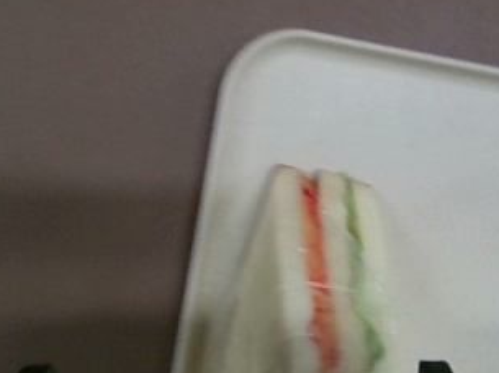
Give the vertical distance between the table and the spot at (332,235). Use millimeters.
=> 28mm
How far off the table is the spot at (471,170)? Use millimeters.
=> 0mm
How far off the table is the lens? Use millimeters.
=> 298mm
